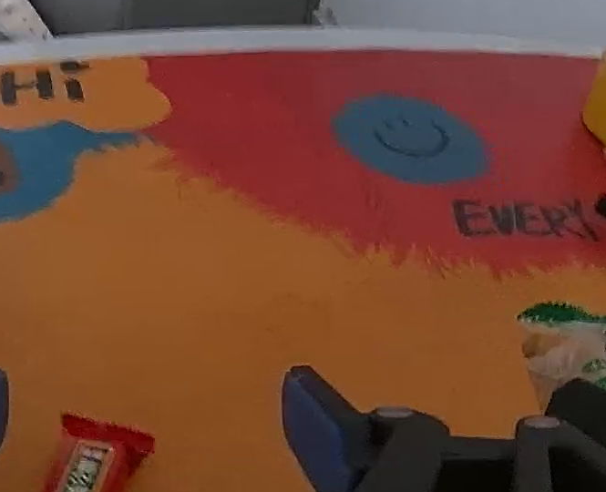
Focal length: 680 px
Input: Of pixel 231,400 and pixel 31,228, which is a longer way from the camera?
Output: Pixel 31,228
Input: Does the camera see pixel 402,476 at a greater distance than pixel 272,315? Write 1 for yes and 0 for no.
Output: 0
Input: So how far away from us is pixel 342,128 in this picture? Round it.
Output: 0.39 m
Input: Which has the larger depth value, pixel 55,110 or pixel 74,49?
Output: Pixel 74,49
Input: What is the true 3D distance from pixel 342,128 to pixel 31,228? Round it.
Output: 0.19 m
